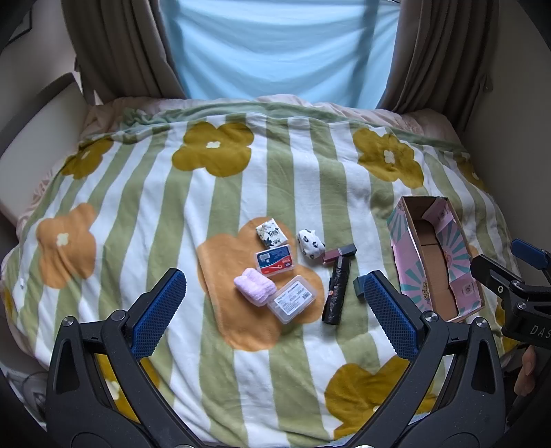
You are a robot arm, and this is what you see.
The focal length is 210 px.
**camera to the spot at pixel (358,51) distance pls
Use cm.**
77.0

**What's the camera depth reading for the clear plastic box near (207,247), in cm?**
Not in the image.

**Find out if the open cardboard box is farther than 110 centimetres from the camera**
No.

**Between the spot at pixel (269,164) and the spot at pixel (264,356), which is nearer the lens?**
spot at pixel (264,356)

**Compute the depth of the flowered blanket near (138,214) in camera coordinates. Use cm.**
47.8

